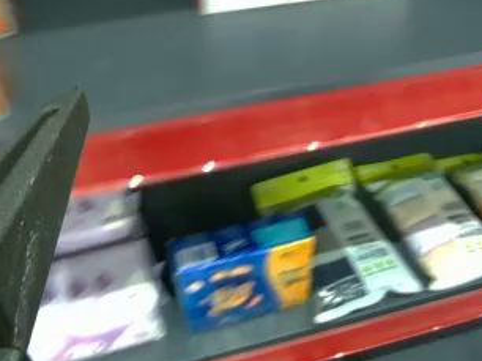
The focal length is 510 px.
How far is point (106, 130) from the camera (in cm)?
33.6
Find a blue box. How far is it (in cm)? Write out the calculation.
Location: (240, 265)
Edge pixels: (175, 288), (313, 256)
Apparent size = √((313 − 175)² + (288 − 256)²) = 142 px
Physical size ≈ 16.6 cm
Depth = focal length × physical size / apparent size = 510 × 16.6 / 142 = 59.6 cm
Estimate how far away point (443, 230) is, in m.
0.73
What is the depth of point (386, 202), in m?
0.79
